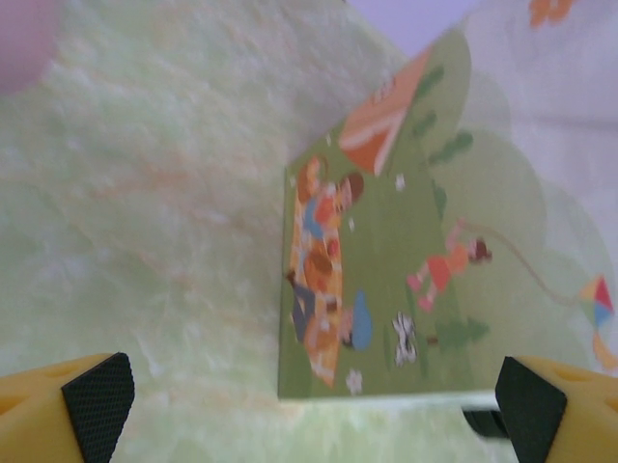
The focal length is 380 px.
Question: Compute the displacement from the fingertips to the pink cup at column 29, row 21 in the end-effector frame. Roughly is fine. Reply in plain English.
Answer: Move the gripper 21 cm left, 7 cm up and 24 cm forward.

